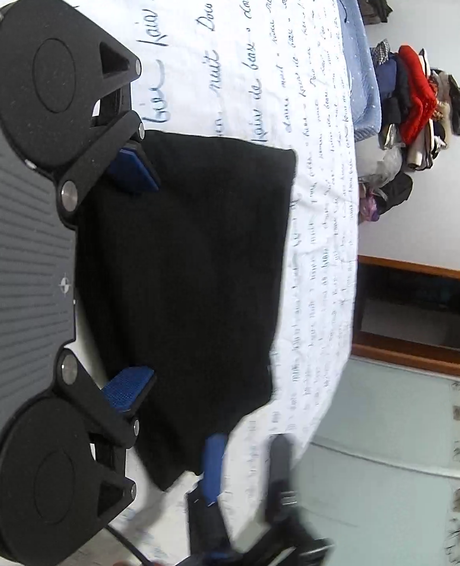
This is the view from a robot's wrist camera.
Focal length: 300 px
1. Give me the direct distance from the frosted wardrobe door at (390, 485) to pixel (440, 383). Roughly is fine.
77 cm
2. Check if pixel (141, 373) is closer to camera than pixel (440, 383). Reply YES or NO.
YES
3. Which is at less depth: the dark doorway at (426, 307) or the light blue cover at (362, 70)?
The light blue cover
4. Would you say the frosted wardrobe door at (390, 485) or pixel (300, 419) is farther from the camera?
The frosted wardrobe door at (390, 485)
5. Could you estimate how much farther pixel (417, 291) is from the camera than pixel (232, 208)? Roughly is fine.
291 cm
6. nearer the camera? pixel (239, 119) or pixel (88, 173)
Pixel (88, 173)
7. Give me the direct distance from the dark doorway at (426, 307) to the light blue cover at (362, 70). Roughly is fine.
326 cm
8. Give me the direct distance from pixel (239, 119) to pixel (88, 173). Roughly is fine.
22 cm
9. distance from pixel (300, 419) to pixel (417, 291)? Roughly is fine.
343 cm
